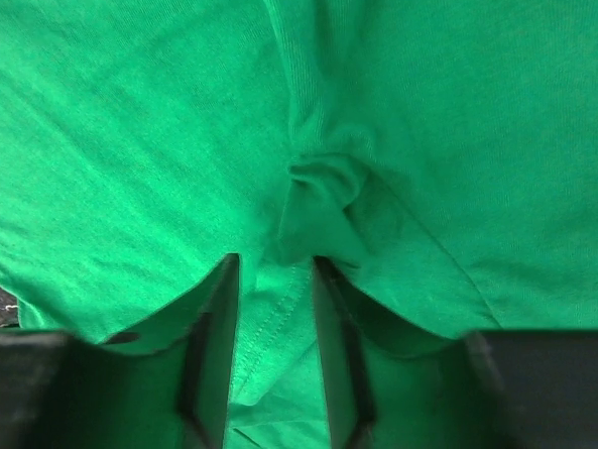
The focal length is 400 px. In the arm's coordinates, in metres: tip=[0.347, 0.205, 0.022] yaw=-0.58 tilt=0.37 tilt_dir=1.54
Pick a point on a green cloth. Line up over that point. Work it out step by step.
Green cloth: pixel (390, 121)
Spot straight below the gripper: (280, 246)
Gap right in the picture ≈ 0.035 m
Gap up in the picture ≈ 0.052 m
Picture right, in the arm's axes = (cos(yaw), sin(yaw)) = (cos(-0.58), sin(-0.58)) = (0.836, -0.548)
Picture up, in the arm's axes = (-sin(yaw), cos(yaw)) = (0.548, 0.836)
Move = gap right × picture right + gap up × picture up = 0.035 × (0.836, -0.548) + 0.052 × (0.548, 0.836) = (0.058, 0.024) m
New position = tip + move = (0.347, 0.205) + (0.058, 0.024) = (0.405, 0.229) m
Length of the move = √(0.058² + 0.024²) = 0.063 m
Lined up before moving (within 0.02 m)? 0.063 ≥ 0.02, so no
